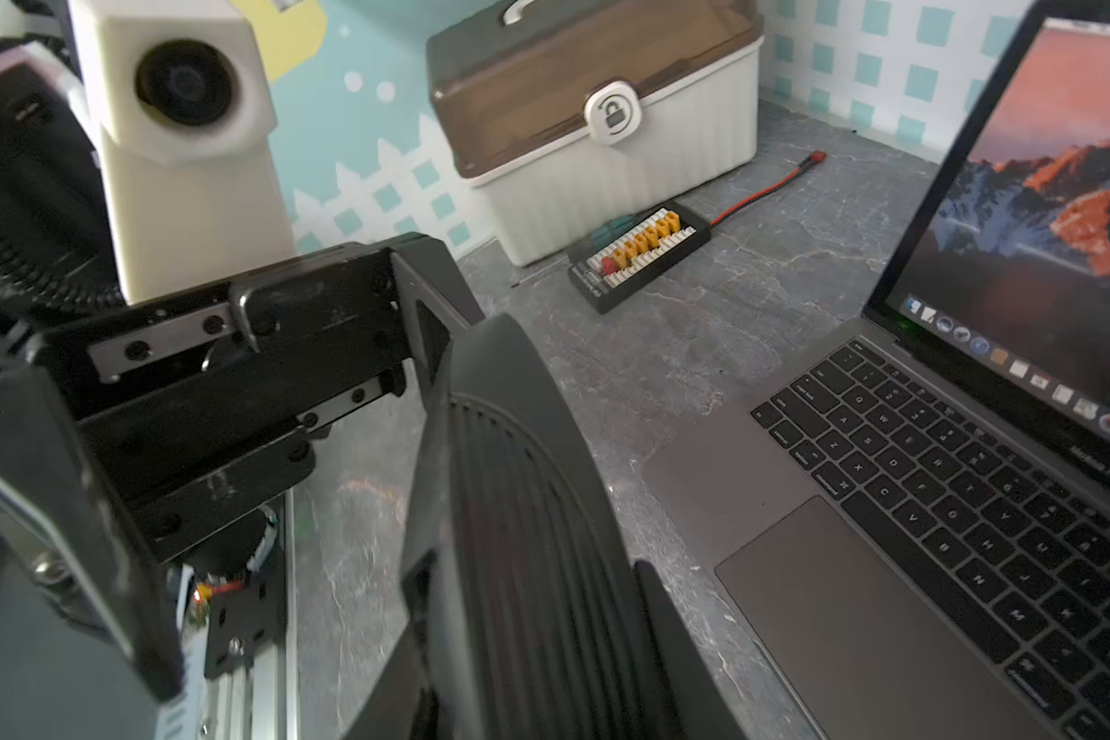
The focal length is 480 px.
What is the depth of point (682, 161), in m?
0.526
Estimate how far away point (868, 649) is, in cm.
26.4
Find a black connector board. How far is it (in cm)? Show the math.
Pixel: (602, 287)
Edge pixels: (576, 287), (688, 209)
Span in pixels = √((688 − 576)² + (287 − 209)²) = 136 px
Actual span ≈ 14.9 cm
Depth = focal length × actual span ÷ span in pixels = 480 × 14.9 ÷ 136 = 52.6 cm
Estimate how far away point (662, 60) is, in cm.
45.4
